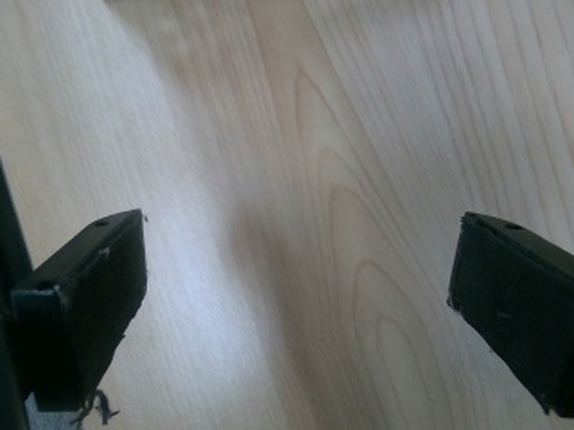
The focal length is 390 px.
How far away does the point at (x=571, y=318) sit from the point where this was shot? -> 0.067m.
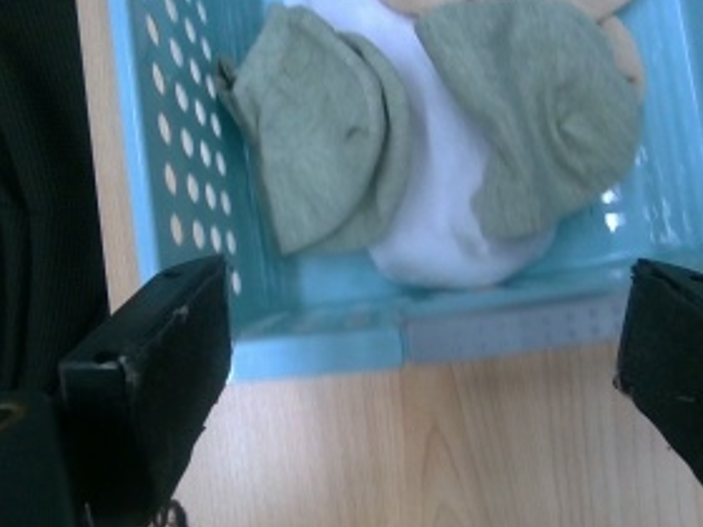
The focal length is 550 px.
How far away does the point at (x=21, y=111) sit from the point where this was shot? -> 0.252m.
